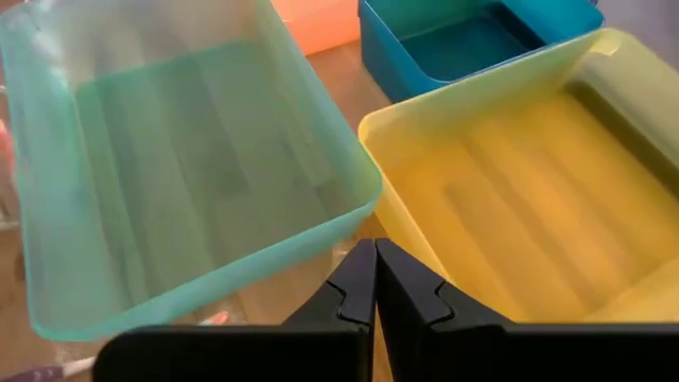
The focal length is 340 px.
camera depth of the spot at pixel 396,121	23.9cm
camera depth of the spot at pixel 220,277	17.6cm
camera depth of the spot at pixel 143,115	28.9cm
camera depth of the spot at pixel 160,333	3.5cm
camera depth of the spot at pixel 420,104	23.6cm
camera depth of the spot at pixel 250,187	26.5cm
